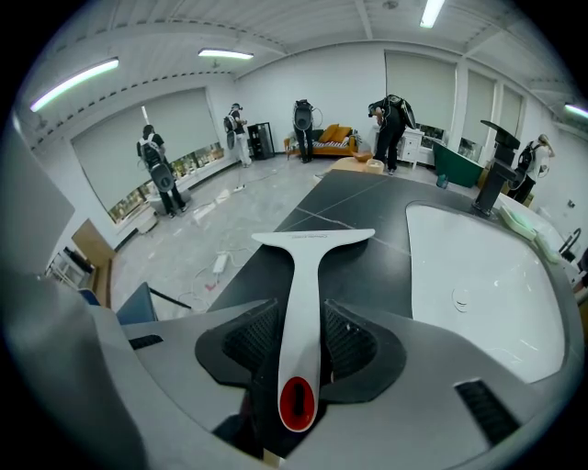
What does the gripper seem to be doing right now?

It seems to be holding a white T-shaped squeegee over a dark countertop beside a sink.

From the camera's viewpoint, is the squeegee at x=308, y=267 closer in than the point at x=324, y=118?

yes

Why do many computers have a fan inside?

The fan moves air through the computer to keep its parts from overheating.

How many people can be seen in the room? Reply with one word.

Five

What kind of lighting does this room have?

Bright, cool white ceiling tube lights

